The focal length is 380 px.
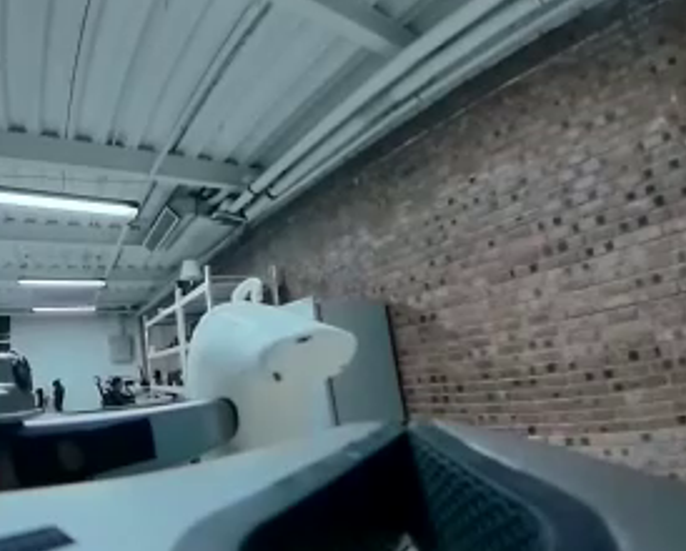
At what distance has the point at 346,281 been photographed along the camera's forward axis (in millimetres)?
2561

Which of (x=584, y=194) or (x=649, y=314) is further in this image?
(x=584, y=194)

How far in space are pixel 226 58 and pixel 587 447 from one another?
261.9cm

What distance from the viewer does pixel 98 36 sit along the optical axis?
61.28 inches

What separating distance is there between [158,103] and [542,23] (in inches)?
87.66

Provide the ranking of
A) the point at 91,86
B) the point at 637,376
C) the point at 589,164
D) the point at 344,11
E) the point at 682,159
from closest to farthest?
the point at 682,159
the point at 637,376
the point at 589,164
the point at 344,11
the point at 91,86

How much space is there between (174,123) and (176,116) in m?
0.089

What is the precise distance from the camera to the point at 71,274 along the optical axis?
439.0cm

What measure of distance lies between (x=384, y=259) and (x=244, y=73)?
4.522 ft

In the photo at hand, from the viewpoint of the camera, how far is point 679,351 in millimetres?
1076

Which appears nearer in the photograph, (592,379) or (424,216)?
(592,379)

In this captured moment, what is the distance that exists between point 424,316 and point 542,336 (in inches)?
26.61

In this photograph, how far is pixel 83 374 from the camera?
4957 mm

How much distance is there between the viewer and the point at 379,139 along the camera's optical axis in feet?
7.521

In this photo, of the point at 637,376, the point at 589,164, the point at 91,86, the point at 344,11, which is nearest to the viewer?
the point at 637,376

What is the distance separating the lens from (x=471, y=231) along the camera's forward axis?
1.791 meters

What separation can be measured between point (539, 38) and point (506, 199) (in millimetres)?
812

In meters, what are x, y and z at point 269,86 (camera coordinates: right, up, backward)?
(-0.486, 1.145, -2.178)

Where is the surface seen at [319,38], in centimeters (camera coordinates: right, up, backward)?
(-16.6, 125.8, -182.0)

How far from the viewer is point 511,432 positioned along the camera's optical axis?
1.649 m

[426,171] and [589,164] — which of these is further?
[426,171]

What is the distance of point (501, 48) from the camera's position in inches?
60.21

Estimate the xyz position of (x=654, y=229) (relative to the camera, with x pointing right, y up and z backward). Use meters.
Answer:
(1.169, 0.150, -1.131)
